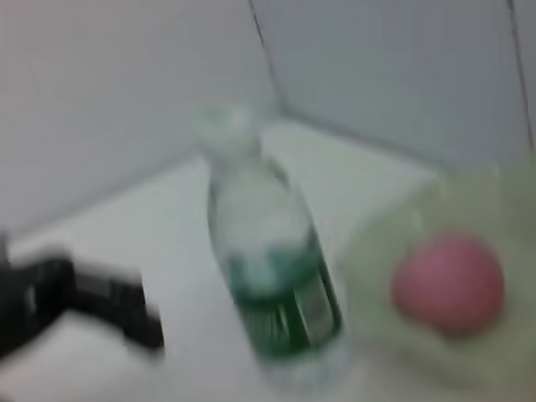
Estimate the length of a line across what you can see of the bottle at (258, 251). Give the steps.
Physical size ≈ 5.7 cm
Edges: (219, 264), (314, 233)
Apparent size = √((314 − 219)² + (264 − 233)²) = 100 px
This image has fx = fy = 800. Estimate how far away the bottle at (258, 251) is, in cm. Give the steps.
Distance from the camera = focal length × physical size / apparent size = 800 × 5.7 / 100 = 45.6 cm
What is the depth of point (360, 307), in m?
0.473
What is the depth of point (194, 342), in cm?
57.1
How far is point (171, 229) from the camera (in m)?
0.750
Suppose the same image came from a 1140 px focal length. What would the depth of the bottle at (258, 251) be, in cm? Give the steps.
Distance from the camera = focal length × physical size / apparent size = 1140 × 5.7 / 100 = 65.0 cm
